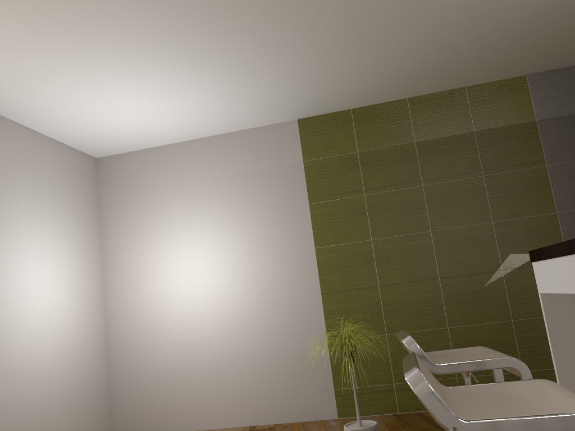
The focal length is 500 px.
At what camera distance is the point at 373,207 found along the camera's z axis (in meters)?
4.52

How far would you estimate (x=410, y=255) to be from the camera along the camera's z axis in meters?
4.39

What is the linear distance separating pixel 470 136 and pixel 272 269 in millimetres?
2154

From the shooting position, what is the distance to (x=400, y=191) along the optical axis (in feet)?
14.7

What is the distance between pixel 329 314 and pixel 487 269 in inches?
55.6

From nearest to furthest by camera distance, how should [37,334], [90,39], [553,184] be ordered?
[90,39], [37,334], [553,184]

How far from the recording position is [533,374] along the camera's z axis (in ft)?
13.3

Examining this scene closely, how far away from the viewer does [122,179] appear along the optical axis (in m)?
5.07

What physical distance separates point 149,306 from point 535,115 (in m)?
3.94

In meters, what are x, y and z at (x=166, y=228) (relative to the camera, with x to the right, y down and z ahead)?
(-1.19, 0.13, 4.89)

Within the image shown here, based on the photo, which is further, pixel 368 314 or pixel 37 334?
pixel 368 314

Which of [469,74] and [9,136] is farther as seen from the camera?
[469,74]

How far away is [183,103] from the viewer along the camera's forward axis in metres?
4.11

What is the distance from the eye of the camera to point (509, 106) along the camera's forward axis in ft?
14.5

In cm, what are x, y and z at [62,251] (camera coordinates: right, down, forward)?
(-198, 32, 438)

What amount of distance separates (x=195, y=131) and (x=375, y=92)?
172 centimetres

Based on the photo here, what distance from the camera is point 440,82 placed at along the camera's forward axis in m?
4.34

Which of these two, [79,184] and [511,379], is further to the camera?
[79,184]

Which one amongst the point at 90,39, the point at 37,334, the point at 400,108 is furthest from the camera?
the point at 400,108

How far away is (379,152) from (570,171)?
161cm

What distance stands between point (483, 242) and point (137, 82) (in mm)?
3098

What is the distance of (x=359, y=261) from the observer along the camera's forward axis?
4.48 m

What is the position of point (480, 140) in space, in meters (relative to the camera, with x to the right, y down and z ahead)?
(1.72, -0.66, 4.42)
